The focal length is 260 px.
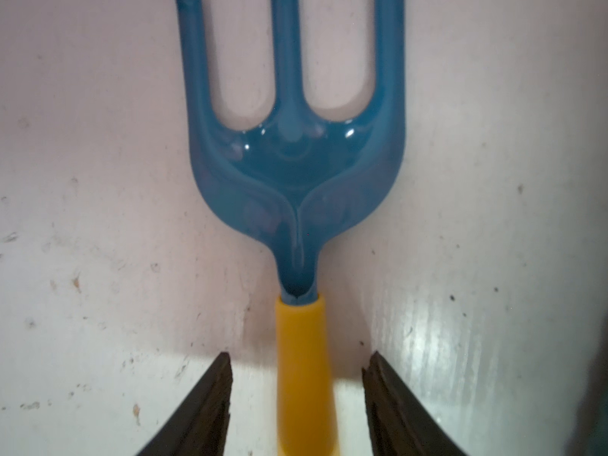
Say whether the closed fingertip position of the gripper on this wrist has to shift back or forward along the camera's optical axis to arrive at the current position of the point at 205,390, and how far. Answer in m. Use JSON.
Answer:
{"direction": "back", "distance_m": 0.022}

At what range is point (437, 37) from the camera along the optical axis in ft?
0.258

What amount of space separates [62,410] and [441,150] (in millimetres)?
199

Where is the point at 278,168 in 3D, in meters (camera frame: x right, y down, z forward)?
(-0.009, -0.019, 0.086)

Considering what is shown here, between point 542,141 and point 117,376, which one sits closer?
point 542,141

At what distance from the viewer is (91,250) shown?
0.104 m

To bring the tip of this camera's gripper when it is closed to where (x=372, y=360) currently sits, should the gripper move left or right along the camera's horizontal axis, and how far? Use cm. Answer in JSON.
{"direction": "right", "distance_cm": 2.6}

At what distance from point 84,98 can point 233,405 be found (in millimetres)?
131

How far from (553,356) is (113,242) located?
170 mm

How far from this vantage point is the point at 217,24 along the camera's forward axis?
8.4 cm

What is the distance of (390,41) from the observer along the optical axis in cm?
7.7

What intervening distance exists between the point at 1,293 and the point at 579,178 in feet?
0.762

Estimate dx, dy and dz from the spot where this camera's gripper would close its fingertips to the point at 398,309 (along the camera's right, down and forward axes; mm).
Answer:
(37, -21, 0)

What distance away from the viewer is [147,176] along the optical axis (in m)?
0.096

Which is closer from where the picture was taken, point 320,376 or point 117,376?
point 320,376

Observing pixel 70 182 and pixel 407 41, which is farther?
pixel 70 182

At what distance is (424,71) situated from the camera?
0.081 metres

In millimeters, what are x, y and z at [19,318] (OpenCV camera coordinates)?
(-132, 39, 115)

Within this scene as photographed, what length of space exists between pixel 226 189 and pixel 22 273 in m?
0.106

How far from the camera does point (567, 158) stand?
3.19 inches

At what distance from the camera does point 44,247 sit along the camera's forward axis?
0.107 metres

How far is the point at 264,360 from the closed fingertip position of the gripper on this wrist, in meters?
0.017

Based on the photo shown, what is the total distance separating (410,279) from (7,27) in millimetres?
174

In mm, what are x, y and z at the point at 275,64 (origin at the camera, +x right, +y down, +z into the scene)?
(-10, -51, 83)

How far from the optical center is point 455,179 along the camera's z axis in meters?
0.085
